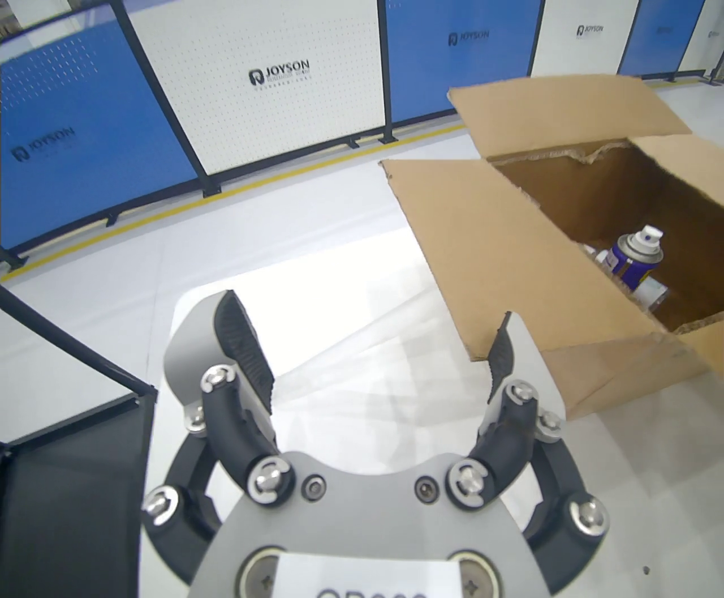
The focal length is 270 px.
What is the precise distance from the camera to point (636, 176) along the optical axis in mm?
333

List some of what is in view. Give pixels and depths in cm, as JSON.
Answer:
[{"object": "blue spray can", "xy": [634, 250], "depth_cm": 26.4}, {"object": "box", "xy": [492, 243], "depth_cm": 18.1}]

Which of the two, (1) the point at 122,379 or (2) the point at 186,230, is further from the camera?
(2) the point at 186,230

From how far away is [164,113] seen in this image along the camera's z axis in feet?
5.197

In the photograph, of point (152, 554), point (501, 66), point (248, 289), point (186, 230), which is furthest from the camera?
point (501, 66)

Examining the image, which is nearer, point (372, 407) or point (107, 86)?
point (372, 407)

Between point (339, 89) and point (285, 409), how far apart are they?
2.340m

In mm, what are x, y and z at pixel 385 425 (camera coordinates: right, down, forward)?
(19, 132, 281)

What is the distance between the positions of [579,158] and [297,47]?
84.12 inches

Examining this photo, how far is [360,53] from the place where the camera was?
1.824 m

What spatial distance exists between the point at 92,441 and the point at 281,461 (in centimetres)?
70.1

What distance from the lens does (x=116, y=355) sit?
110.6 centimetres

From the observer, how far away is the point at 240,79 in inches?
65.43

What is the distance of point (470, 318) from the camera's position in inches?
5.30

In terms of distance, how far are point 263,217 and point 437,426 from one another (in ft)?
5.795

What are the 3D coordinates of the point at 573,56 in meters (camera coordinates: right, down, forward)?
(1.905, -2.247, 2.246)

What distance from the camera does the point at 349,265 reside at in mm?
439

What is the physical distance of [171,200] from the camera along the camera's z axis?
1.962 m
